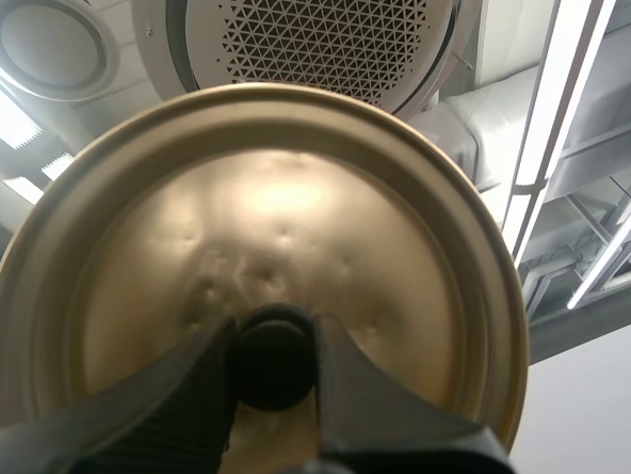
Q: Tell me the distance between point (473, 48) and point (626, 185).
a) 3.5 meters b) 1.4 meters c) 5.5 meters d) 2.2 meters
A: d)
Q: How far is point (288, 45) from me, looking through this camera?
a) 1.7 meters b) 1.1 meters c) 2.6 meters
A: b)
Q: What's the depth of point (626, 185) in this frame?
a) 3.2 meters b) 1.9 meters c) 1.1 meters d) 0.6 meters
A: a)
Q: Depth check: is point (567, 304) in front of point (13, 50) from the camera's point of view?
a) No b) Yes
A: a)
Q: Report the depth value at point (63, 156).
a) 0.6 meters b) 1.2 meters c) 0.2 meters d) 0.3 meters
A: b)
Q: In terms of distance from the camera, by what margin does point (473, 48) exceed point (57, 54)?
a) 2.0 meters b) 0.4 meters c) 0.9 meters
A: c)
